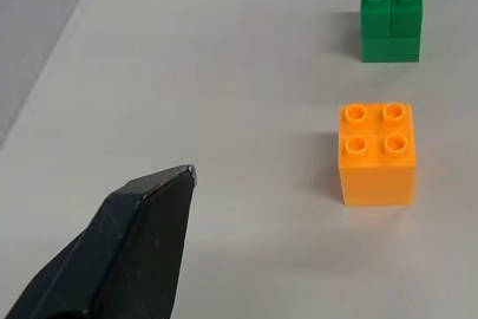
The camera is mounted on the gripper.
What would you say the width of the orange-yellow cube located at (375,134) is? Tell me briefly.
=> The estimated width of the orange-yellow cube located at (375,134) is 1.2 inches.
what length is the orange-yellow cube located at (375,134)
Tell me briefly.
=> Tip to tip, the orange-yellow cube located at (375,134) measures about 1.8 inches.
